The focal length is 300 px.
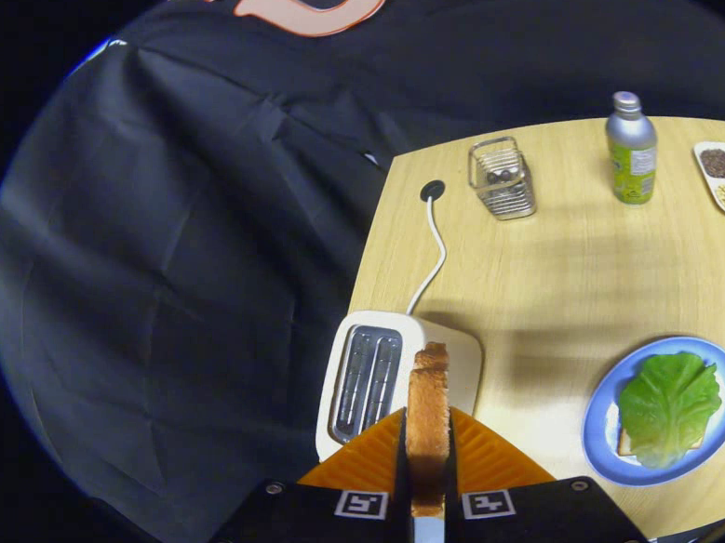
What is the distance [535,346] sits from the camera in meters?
0.334

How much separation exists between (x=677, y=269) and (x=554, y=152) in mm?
313

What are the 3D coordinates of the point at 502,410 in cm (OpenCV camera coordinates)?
(17.4, 21.0, 32.8)

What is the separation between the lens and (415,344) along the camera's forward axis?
27.7 cm

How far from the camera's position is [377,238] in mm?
653

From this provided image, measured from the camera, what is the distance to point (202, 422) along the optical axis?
1.954 feet

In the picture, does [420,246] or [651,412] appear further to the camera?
[420,246]

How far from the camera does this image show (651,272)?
250 mm

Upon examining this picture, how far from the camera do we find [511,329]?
0.367m

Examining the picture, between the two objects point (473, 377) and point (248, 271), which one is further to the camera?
point (248, 271)

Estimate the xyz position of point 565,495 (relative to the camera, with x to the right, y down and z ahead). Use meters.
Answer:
(0.050, 0.070, 0.046)

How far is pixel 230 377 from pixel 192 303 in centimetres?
23.2

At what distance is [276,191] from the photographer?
0.883m

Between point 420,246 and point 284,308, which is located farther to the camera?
point 284,308

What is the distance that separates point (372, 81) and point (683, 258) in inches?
31.21

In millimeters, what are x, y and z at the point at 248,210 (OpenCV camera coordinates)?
(-343, -204, 844)

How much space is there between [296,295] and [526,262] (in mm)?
683

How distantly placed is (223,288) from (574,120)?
94.8 cm

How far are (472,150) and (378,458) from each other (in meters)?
0.465

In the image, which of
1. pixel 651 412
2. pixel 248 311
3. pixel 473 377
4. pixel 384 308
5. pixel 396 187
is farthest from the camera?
pixel 248 311

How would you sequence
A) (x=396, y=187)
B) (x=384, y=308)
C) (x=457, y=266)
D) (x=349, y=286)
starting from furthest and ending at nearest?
(x=349, y=286)
(x=396, y=187)
(x=384, y=308)
(x=457, y=266)

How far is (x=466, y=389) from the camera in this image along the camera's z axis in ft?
1.086

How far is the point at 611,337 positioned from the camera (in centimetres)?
26.5
